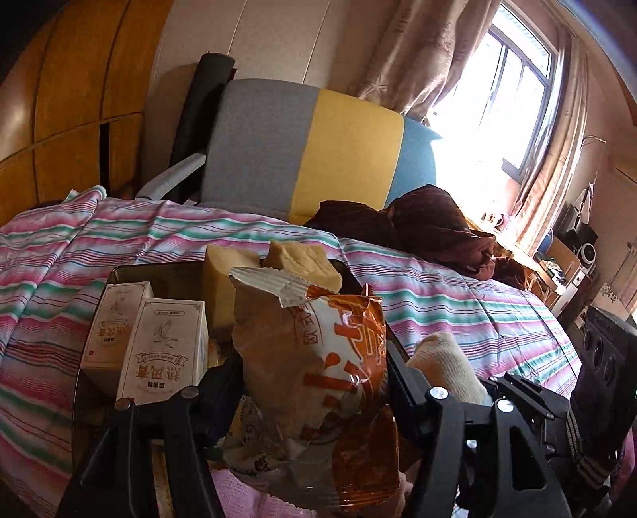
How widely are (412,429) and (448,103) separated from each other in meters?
1.622

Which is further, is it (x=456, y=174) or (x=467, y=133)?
(x=467, y=133)

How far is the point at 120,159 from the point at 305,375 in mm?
1258

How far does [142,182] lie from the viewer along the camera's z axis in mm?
1037

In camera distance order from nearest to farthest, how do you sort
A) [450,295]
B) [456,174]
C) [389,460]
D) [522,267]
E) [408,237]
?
[389,460] < [450,295] < [408,237] < [522,267] < [456,174]

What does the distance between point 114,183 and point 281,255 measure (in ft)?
3.601

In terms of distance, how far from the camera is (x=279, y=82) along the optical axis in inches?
28.87

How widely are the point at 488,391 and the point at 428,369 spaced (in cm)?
6.9

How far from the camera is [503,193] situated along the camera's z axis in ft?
4.101

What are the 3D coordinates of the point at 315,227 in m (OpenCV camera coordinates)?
(0.005, -0.148, 0.695)

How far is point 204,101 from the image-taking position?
74.5 centimetres

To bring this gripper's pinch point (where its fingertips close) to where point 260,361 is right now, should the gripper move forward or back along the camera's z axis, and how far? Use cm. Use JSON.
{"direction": "back", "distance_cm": 4.2}

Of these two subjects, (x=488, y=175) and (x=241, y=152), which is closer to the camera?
(x=241, y=152)

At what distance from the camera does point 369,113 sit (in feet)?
2.653

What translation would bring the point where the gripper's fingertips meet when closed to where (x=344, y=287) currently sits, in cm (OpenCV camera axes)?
(3.7, -2.5, 15.3)

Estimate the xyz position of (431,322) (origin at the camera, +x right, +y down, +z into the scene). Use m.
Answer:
(0.181, 0.066, 0.339)

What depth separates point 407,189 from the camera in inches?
37.23

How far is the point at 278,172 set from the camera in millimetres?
867

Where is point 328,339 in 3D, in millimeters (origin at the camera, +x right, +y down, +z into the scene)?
(5, 21, 84)

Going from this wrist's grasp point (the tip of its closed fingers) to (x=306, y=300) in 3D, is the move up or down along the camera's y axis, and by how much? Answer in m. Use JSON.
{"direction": "up", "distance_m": 0.026}

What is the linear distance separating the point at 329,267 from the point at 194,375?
0.171m

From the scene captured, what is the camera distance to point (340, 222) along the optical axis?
615 millimetres

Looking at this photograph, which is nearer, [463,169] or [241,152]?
[241,152]

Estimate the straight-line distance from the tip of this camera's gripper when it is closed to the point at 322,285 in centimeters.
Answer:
11.2

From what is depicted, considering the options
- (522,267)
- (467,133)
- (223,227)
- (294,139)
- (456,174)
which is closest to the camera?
(223,227)

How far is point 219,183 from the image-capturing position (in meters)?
0.861

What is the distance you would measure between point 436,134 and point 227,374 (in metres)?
1.220
